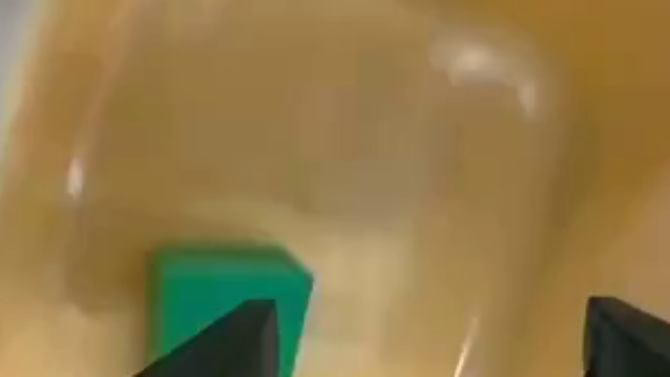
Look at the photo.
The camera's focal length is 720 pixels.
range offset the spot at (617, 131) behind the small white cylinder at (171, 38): no small white cylinder visible
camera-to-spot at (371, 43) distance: 17.3cm
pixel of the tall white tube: tall white tube not found
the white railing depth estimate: can't see any white railing
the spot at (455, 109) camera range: 18.1cm
